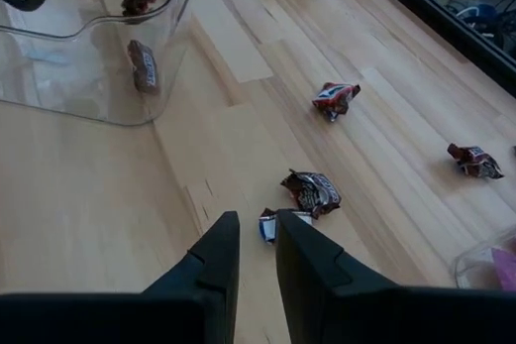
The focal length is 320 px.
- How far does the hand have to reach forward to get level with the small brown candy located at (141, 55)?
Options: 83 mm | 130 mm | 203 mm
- 203 mm
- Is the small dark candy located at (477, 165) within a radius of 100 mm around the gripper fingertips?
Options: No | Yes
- No
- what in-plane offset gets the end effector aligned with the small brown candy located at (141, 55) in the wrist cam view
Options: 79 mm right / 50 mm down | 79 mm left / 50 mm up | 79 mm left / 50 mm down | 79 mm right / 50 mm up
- 79 mm left / 50 mm up
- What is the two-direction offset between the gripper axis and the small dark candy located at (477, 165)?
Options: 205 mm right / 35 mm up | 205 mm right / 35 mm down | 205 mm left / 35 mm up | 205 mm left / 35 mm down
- 205 mm right / 35 mm down
